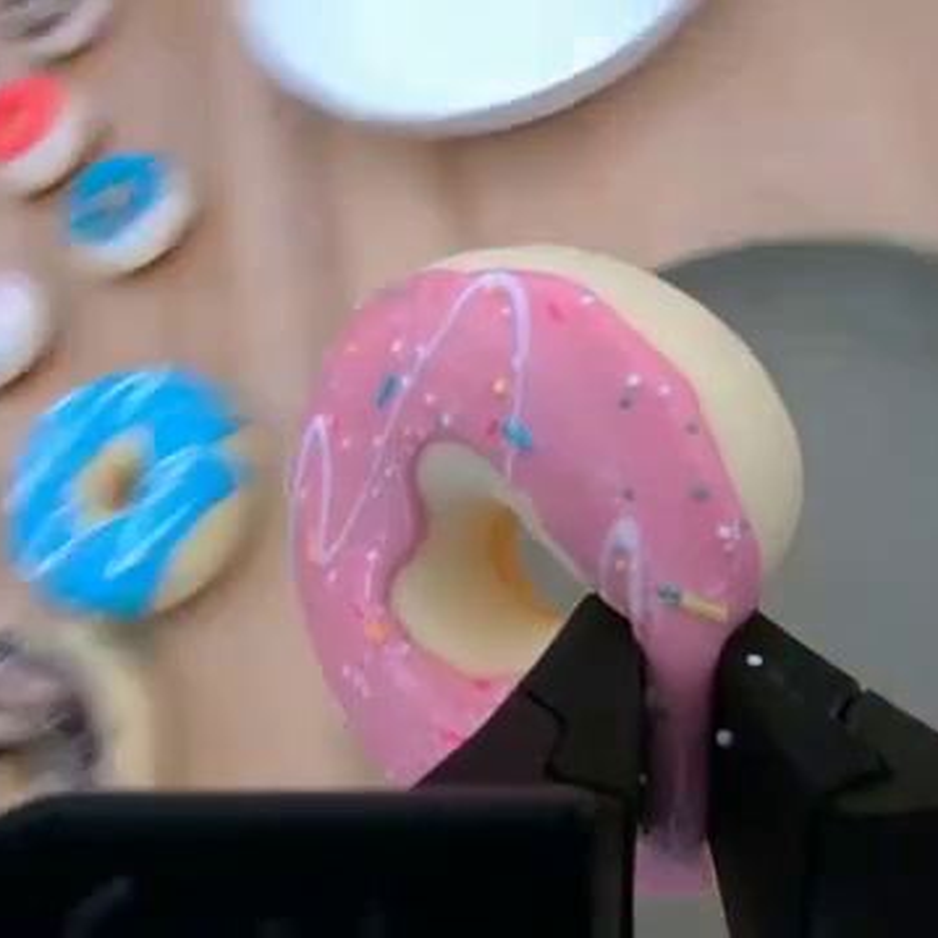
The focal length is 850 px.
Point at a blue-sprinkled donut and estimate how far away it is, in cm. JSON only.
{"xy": [134, 467], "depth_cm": 26.4}
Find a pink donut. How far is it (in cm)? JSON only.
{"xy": [541, 399], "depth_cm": 9.2}
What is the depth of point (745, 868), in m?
0.075
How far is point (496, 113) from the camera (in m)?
0.279
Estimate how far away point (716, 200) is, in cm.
26.7
